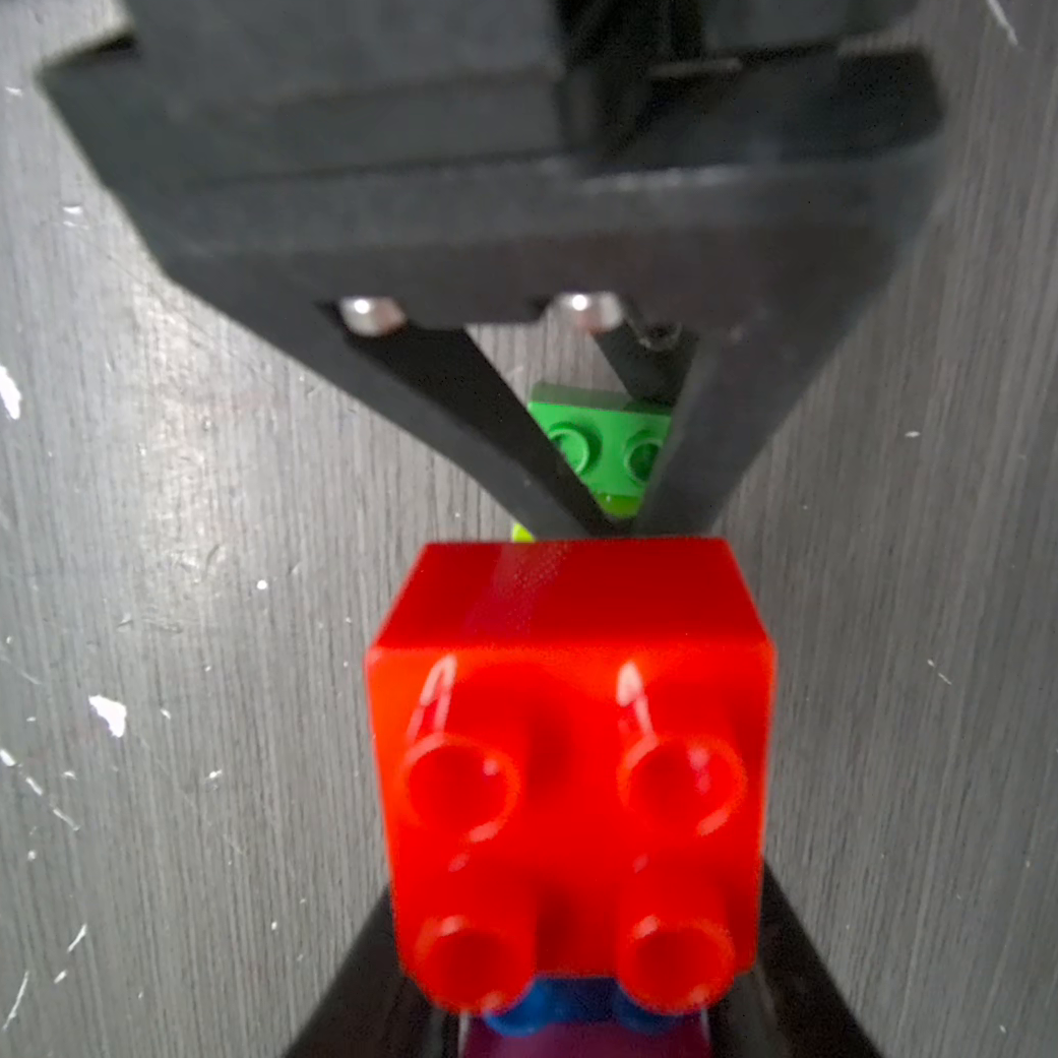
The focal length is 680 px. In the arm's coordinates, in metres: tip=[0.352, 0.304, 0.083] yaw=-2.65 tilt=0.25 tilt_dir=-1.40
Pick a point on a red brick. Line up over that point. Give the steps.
Red brick: pixel (568, 746)
Where the gripper would land: (589, 611)
Error right in the picture ~ -0.007 m
Error up in the picture ~ 0.036 m (measured in the arm's xy plane; from this camera angle, the point appears below the landing spot)
Picture right, in the arm's axes = (cos(yaw), sin(yaw)) = (cos(-2.65), sin(-2.65)) = (-0.882, -0.472)
Picture up, in the arm's axes = (-sin(yaw), cos(yaw)) = (0.472, -0.882)
Move = error right * picture right + error up * picture up = -0.007 * (-0.882, -0.472) + 0.036 * (0.472, -0.882) = (0.023, -0.028) m
New position = tip + move = (0.352, 0.304) + (0.023, -0.028) = (0.375, 0.276) m
Length of the move = sqrt(0.023**2 + (-0.028)**2) = 0.036 m
Lined up before the move (within 0.02 m)? 0.036 >= 0.02, so no
